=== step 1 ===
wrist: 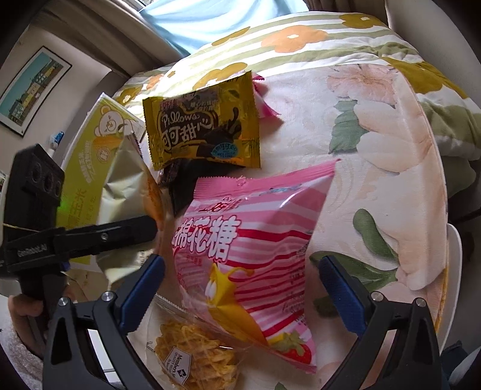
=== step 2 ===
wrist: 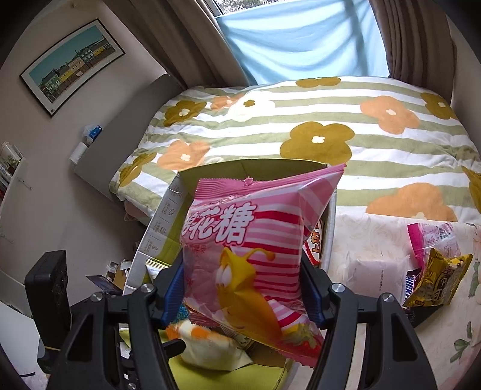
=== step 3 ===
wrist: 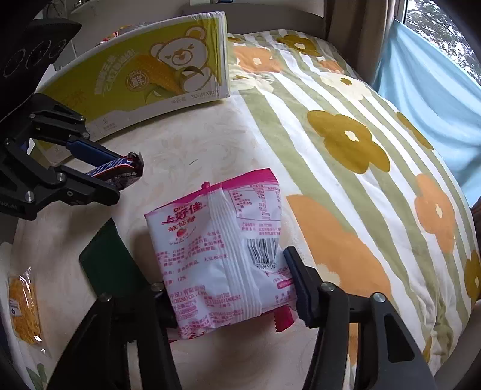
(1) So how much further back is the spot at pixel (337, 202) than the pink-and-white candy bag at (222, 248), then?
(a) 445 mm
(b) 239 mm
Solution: b
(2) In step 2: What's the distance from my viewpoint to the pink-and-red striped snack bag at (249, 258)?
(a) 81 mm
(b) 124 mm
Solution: a
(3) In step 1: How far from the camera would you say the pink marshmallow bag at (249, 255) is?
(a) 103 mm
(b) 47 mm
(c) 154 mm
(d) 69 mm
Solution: d
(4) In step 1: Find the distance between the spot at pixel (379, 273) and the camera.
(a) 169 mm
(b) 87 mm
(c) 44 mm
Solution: b
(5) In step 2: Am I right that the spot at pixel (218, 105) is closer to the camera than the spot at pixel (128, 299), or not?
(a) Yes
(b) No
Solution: b
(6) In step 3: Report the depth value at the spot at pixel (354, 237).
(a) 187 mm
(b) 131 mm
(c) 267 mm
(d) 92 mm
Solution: c
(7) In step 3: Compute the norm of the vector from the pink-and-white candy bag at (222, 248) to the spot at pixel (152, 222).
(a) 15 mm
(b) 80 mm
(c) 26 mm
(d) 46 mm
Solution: d
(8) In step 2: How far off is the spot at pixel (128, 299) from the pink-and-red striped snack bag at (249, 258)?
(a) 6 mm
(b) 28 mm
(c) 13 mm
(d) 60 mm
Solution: d
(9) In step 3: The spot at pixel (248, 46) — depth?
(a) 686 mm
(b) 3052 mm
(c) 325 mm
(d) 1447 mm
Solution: a
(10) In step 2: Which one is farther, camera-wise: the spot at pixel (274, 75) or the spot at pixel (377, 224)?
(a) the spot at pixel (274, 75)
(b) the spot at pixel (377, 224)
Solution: a
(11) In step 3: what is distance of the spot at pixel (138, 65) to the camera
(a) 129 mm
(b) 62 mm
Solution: a
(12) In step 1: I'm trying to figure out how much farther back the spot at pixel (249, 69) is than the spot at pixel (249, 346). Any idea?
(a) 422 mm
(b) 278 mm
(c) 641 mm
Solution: a
